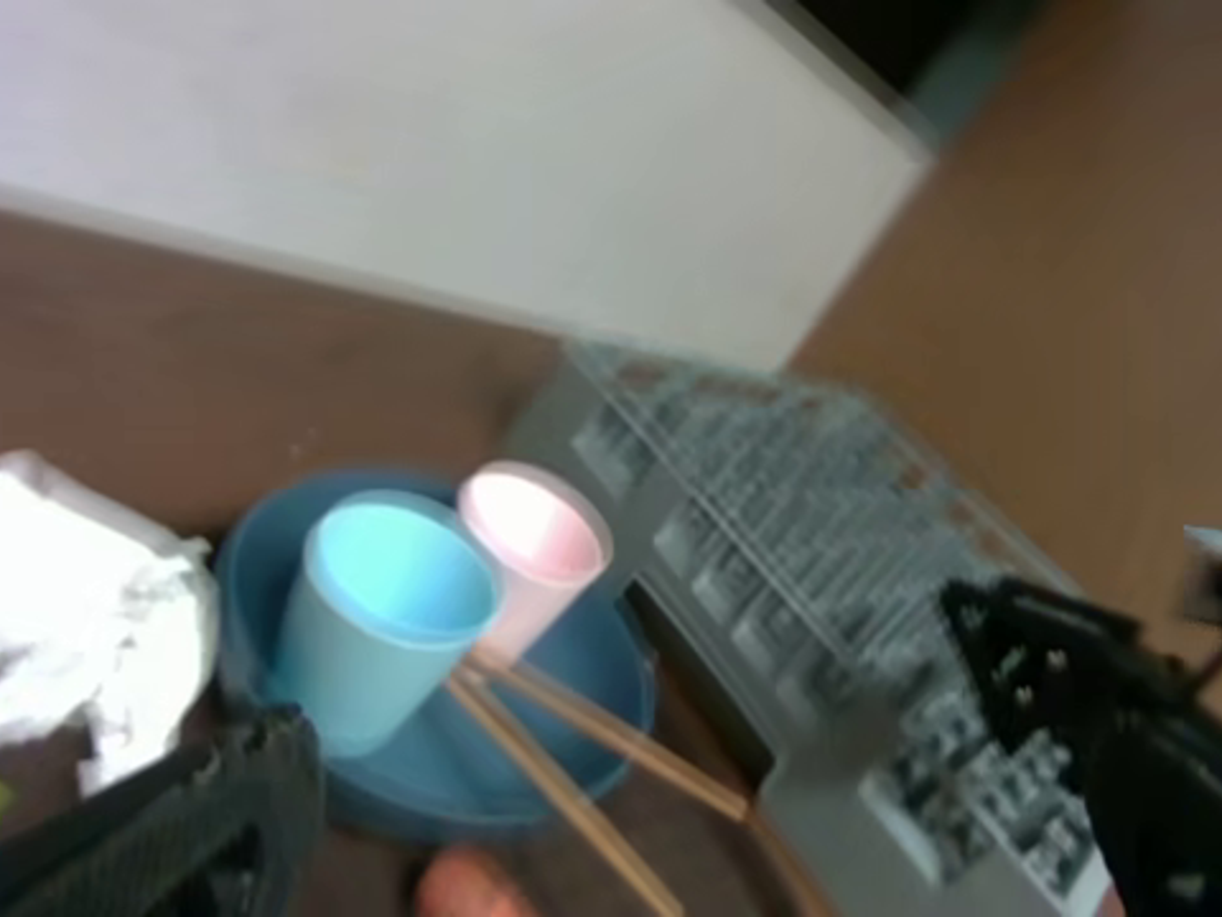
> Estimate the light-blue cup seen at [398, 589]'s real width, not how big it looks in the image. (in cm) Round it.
About 9 centimetres, judging by the image.
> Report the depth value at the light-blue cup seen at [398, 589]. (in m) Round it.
Around 0.35 metres.
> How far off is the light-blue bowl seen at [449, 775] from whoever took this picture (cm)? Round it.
36 centimetres.
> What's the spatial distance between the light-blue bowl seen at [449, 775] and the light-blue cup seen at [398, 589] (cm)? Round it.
Around 8 centimetres.
